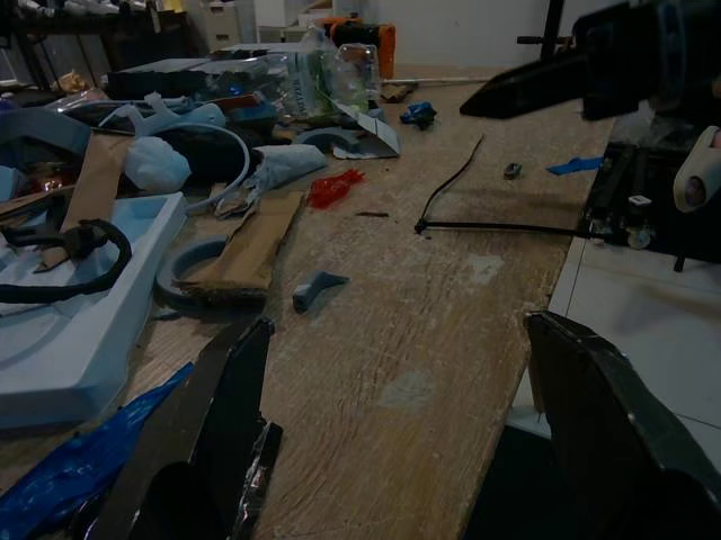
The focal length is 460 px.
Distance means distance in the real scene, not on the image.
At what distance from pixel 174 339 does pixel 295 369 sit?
68 millimetres

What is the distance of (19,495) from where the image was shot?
0.487 ft

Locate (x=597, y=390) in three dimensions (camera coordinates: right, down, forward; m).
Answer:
(0.040, 0.022, 0.079)

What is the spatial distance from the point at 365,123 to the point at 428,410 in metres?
0.327

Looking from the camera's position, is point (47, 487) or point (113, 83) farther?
point (113, 83)

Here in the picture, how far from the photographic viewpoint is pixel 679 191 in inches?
42.44

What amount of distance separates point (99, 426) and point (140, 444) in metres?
0.132

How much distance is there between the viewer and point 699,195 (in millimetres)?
1068

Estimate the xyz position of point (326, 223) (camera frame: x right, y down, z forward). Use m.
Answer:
(-0.028, -0.031, 0.324)

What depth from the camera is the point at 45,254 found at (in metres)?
0.261

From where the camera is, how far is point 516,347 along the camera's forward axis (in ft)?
0.686

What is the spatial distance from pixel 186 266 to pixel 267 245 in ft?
0.169

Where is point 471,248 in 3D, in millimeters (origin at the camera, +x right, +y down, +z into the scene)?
(65, -12, 286)

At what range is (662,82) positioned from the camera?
0.844ft

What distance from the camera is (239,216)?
0.341 m

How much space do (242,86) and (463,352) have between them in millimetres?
435

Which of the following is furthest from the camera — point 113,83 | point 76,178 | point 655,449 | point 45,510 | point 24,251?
point 113,83

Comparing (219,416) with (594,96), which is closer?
(219,416)

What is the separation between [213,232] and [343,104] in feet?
0.790

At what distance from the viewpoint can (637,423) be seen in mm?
70

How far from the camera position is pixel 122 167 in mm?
329

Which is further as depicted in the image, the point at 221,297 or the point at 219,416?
the point at 221,297

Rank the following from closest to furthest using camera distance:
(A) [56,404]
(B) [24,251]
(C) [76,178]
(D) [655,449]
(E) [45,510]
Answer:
(D) [655,449], (E) [45,510], (A) [56,404], (B) [24,251], (C) [76,178]
